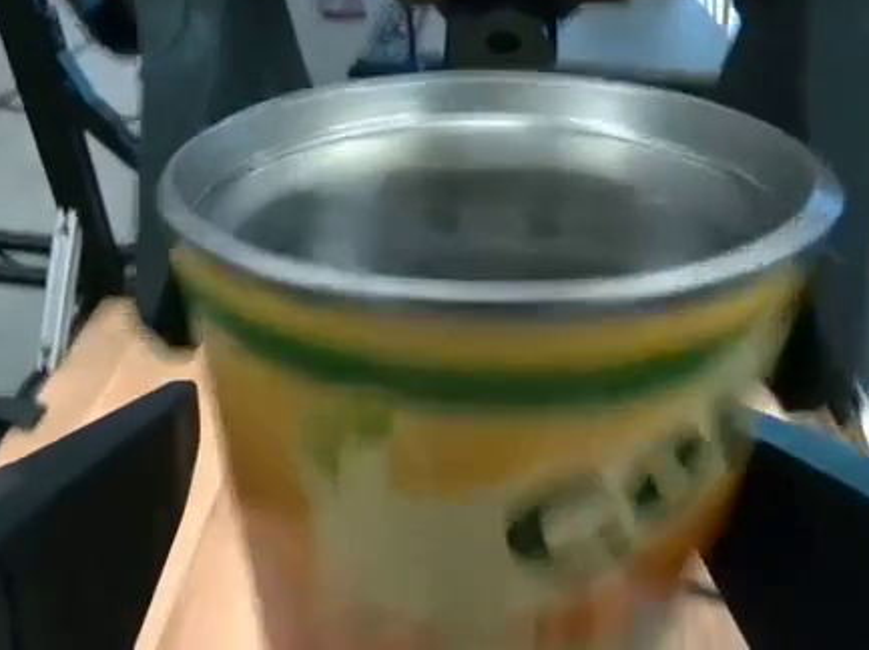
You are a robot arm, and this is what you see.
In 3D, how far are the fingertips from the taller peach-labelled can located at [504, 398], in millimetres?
It measures 59 millimetres.
